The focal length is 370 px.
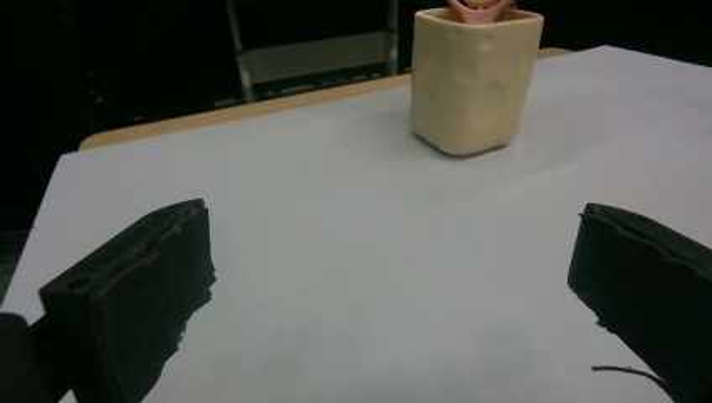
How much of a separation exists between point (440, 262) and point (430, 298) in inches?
1.15

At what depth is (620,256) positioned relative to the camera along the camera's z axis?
0.249ft

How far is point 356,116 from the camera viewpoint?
1.352 feet

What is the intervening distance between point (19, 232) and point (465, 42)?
1.50 metres

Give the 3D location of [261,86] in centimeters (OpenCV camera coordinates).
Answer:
(-44.0, -53.6, 168.9)

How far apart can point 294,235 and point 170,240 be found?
0.18m

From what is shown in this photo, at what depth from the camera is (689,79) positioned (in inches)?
18.61

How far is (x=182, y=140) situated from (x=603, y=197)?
1.275ft

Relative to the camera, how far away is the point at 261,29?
5.155 ft

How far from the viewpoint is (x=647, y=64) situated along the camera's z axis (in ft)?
1.74

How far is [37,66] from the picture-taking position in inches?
44.35

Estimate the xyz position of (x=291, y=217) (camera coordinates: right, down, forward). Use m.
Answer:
(-0.047, 0.011, 0.268)

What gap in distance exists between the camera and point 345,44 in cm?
178.9

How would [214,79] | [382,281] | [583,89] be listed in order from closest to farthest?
[382,281]
[583,89]
[214,79]

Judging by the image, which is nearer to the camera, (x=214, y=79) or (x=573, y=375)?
(x=573, y=375)

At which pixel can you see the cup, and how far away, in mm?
(474, 78), 280 mm

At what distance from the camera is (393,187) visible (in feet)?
0.97

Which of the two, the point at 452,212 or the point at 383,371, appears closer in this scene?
the point at 383,371

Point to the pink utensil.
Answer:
[479,7]
